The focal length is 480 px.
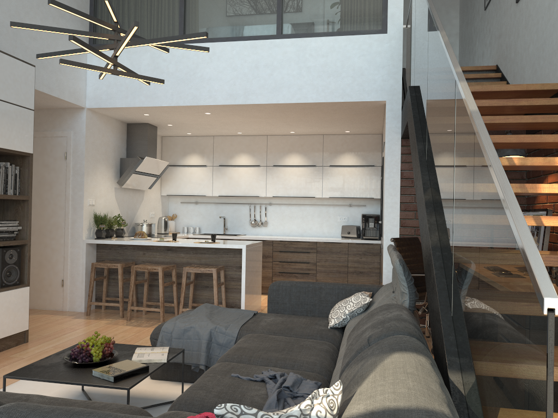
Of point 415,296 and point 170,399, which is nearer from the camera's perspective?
point 415,296

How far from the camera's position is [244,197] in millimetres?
7635

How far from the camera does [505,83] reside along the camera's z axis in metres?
5.49

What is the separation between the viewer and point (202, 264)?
562cm

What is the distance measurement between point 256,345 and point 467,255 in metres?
1.63

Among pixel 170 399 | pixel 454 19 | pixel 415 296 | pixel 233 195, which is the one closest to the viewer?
pixel 415 296

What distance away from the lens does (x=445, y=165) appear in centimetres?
212

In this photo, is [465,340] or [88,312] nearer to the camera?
[465,340]

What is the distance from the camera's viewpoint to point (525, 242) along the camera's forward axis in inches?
38.8

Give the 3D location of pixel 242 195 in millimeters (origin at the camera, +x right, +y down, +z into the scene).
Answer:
(-568, -206, 7460)

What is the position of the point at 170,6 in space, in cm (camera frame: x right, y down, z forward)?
(-125, -233, 555)

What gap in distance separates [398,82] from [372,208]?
8.96ft

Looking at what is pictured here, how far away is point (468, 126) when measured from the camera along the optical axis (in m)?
1.60

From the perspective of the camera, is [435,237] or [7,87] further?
[7,87]

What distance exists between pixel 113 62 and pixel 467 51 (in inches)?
269

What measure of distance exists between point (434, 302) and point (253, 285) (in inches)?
147

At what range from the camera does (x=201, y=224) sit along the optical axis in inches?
312

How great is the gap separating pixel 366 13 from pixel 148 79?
3.08 meters

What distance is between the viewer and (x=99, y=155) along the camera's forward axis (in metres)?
5.99

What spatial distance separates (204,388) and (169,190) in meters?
5.83

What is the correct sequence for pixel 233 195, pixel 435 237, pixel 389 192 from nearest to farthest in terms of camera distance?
1. pixel 435 237
2. pixel 389 192
3. pixel 233 195

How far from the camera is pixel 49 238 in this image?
575 centimetres

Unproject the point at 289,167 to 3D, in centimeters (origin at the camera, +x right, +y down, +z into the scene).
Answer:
(15, -62, 732)
